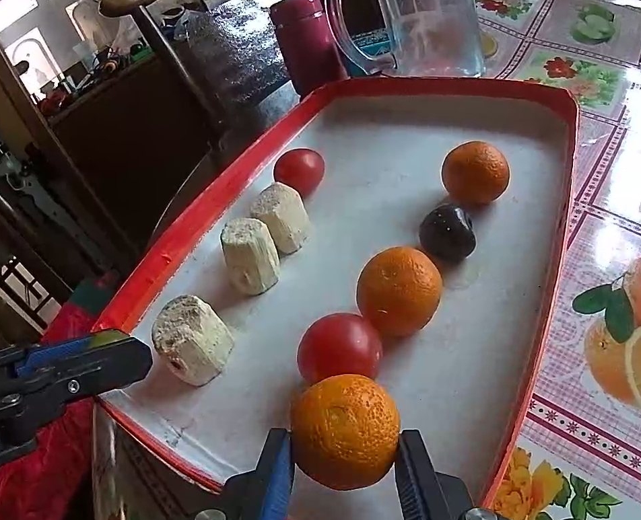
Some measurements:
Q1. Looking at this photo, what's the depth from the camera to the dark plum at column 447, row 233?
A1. approximately 7.2 inches

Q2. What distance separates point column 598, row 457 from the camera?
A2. approximately 4.3 inches

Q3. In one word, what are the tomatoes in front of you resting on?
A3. Tray

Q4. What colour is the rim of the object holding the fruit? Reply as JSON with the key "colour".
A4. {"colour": "red"}

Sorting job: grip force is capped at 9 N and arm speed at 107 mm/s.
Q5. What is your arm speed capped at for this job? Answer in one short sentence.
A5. My arm speed is capped at 107 mm/s.

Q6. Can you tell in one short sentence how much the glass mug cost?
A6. No, I can't tell the mug's price from the photo.

